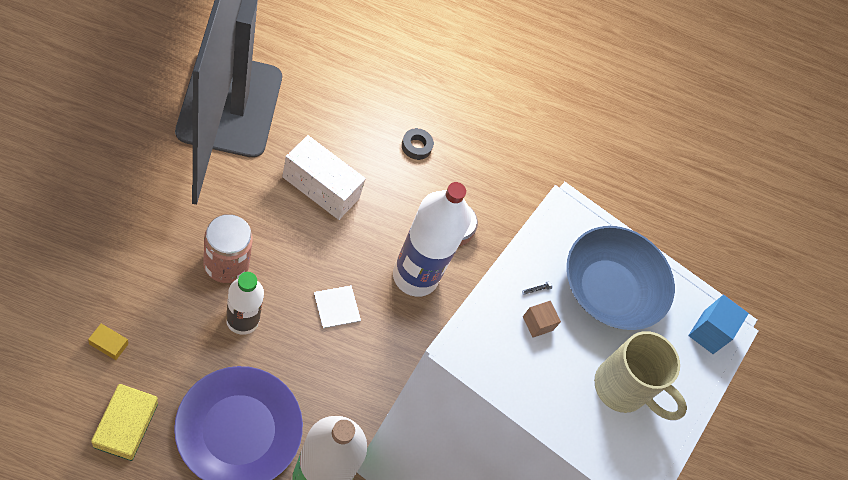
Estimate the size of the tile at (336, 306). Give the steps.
True size ≈ 6.8 cm
Opposite edges: (318, 311), (355, 302)
Size in pixels = √((355 - 318)² + (311 - 302)²) = 38 px
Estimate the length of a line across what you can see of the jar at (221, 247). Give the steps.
True size ≈ 7.9 cm
Opposite edges: (204, 247), (251, 249)
Size in pixels = √((251 - 204)² + (249 - 247)²) = 47 px
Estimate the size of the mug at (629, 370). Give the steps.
True size ≈ 8.9 cm
Opposite edges: (599, 366), (676, 378)
Size in pixels = √((676 - 599)² + (378 - 366)²) = 78 px
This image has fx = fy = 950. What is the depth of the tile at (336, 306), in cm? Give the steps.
Depth = focal length · true size / size in pixels = 950 · 6.8 / 38 = 170.0 cm
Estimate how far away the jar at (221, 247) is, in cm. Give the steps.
Depth = focal length · true size / size in pixels = 950 · 7.9 / 47 = 159.7 cm
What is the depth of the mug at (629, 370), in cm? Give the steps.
Depth = focal length · true size / size in pixels = 950 · 8.9 / 78 = 108.4 cm
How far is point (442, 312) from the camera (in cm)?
173.4
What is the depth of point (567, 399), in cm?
110.9
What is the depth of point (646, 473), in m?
1.088
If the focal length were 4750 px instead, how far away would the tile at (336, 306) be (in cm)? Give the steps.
Depth = focal length · true size / size in pixels = 4750 · 6.8 / 38 = 850.0 cm
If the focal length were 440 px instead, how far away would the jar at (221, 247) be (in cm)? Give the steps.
Depth = focal length · true size / size in pixels = 440 · 7.9 / 47 = 74.0 cm
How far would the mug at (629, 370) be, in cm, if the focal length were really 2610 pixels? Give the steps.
Depth = focal length · true size / size in pixels = 2610 · 8.9 / 78 = 297.8 cm
